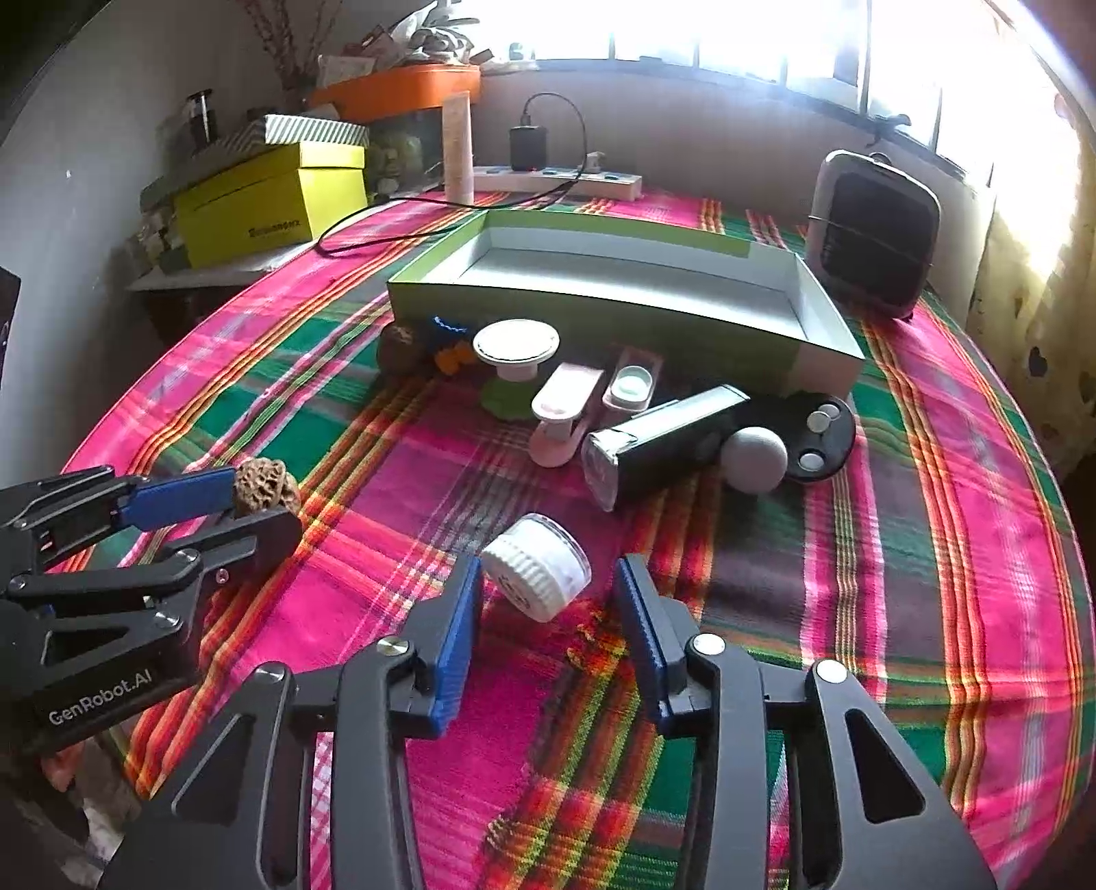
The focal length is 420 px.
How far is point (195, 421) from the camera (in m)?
0.186
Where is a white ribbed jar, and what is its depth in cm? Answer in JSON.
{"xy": [537, 575], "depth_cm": 10.4}
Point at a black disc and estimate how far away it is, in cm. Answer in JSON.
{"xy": [826, 430], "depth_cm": 14.2}
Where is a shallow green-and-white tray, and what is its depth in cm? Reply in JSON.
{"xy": [816, 300], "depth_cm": 21.0}
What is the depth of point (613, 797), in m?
0.082
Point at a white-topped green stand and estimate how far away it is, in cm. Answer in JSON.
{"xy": [514, 363], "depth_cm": 15.2}
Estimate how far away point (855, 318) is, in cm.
25.7
